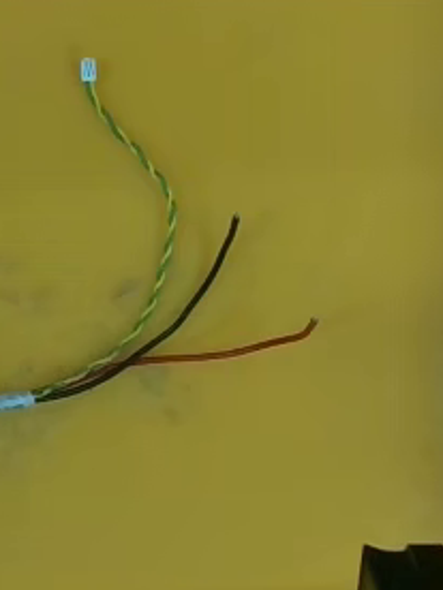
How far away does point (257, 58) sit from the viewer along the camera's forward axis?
0.223 meters

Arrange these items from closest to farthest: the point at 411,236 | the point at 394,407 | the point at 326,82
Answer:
the point at 326,82
the point at 411,236
the point at 394,407

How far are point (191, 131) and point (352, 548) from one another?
15.0 cm

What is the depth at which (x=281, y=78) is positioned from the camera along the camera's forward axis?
0.226 metres

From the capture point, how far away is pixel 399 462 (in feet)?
0.921

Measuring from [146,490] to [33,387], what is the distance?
0.165 ft

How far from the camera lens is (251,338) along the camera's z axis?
25.9cm

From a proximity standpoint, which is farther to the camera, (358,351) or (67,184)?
(358,351)

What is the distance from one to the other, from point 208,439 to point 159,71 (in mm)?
116

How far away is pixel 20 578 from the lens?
0.949 feet

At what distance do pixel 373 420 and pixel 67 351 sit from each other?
97 millimetres

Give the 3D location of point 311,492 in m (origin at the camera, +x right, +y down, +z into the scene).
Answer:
(0.028, 0.062, 0.283)

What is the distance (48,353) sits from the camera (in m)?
0.256

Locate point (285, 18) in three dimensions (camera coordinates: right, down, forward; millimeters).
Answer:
(17, -74, 219)

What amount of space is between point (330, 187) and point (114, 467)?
11.1 cm

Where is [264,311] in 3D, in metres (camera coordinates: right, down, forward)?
(0.012, 0.004, 0.255)

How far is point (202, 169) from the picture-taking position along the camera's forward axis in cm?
23.5

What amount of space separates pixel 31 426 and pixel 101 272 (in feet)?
0.184

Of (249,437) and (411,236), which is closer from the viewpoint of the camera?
(411,236)

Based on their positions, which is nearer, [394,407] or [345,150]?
[345,150]

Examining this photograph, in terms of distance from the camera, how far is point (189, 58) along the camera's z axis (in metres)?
0.222

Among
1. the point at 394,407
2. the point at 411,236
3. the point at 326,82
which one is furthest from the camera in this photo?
the point at 394,407

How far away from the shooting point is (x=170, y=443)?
0.891 feet
